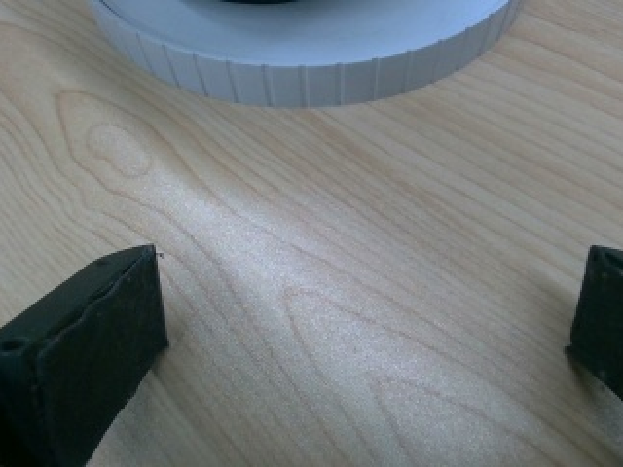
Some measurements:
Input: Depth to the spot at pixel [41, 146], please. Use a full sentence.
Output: The spot at pixel [41, 146] lies at roughly 0.125 meters from the camera.
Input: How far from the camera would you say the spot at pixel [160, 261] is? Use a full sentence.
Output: Along the camera's viewing axis, the spot at pixel [160, 261] is 0.107 meters out.
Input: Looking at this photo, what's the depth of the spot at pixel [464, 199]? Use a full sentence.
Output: The camera is separated from the spot at pixel [464, 199] by 0.111 meters.
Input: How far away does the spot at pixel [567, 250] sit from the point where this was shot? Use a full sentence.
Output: The camera is separated from the spot at pixel [567, 250] by 0.103 meters.
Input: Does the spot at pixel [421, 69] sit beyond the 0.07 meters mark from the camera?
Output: yes
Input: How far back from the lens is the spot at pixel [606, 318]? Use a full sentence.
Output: The depth at the spot at pixel [606, 318] is 0.073 meters.
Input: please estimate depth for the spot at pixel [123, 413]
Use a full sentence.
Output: Along the camera's viewing axis, the spot at pixel [123, 413] is 0.091 meters out.
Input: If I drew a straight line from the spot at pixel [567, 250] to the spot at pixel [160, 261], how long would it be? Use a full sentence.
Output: The estimated distance from the spot at pixel [160, 261] to the spot at pixel [567, 250] is 0.102 meters.
